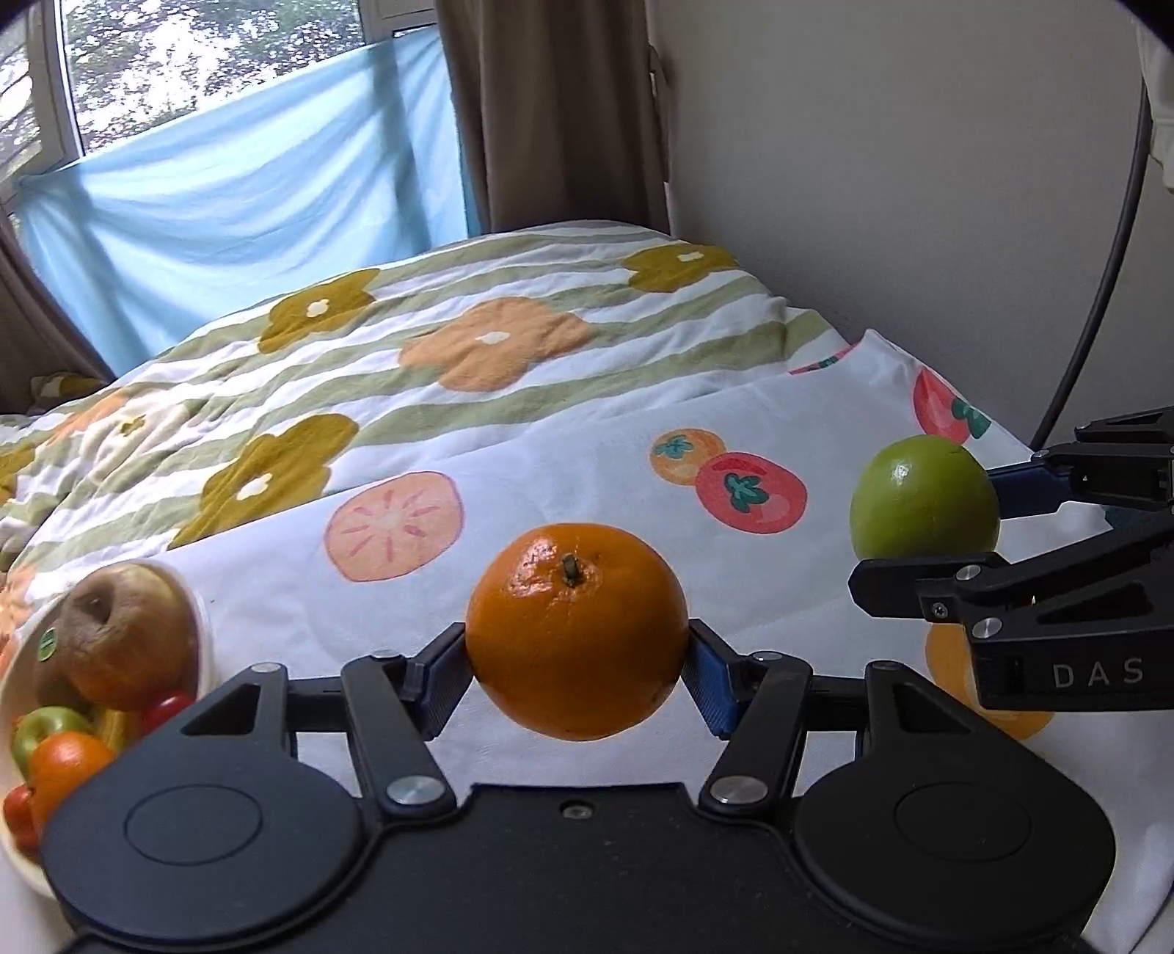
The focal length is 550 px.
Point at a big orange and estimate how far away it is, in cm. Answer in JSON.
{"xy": [577, 624], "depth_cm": 12.1}
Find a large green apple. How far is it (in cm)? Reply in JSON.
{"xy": [923, 498], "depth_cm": 14.2}
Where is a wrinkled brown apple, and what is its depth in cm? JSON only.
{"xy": [124, 627], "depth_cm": 17.6}
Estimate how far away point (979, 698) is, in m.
0.093
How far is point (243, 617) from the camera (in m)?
0.252
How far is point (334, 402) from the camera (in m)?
0.725
